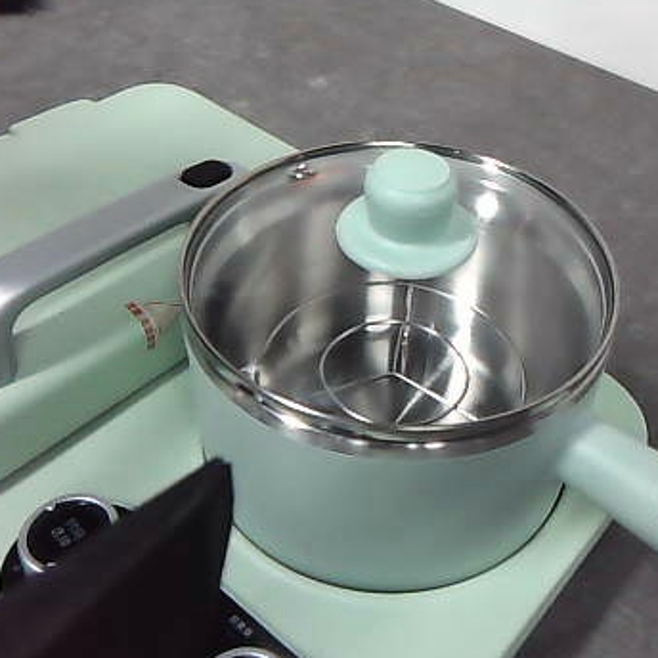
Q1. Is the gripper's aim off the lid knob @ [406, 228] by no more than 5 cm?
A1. Yes

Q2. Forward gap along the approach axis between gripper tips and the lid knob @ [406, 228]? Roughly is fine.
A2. ~16 cm

